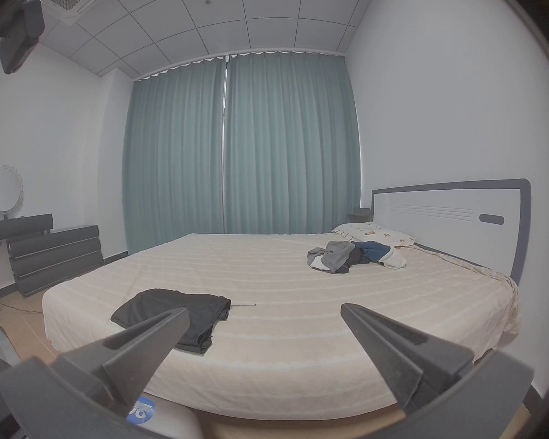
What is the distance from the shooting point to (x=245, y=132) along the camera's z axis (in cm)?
188.2

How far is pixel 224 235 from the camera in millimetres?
1663

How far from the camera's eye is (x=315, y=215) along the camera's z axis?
6.573ft

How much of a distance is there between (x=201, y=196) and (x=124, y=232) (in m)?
1.432

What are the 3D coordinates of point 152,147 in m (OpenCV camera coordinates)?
(-1.690, -1.035, 1.874)

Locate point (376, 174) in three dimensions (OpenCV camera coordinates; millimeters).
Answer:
(1094, -484, 1620)

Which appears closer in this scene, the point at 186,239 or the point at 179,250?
the point at 179,250

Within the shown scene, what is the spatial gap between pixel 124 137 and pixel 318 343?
322.3cm

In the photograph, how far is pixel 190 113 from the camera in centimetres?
184.2

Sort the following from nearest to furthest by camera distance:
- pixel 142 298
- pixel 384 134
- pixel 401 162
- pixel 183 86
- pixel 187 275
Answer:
pixel 142 298, pixel 187 275, pixel 401 162, pixel 384 134, pixel 183 86

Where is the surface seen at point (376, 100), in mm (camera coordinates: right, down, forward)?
(1099, -1263, 1412)

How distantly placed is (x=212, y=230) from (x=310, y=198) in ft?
4.180

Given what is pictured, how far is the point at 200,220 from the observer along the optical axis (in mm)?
1990

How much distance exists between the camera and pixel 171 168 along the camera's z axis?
1914 mm

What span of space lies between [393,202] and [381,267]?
884 millimetres

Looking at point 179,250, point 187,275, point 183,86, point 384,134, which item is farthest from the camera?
point 183,86

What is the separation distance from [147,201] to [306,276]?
92.61 inches

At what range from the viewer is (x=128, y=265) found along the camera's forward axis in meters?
0.683

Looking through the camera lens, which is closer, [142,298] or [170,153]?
[142,298]

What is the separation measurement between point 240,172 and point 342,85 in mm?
1838

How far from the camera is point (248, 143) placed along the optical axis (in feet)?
6.223

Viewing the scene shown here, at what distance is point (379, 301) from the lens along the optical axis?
46.2cm

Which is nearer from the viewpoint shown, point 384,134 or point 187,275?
point 187,275
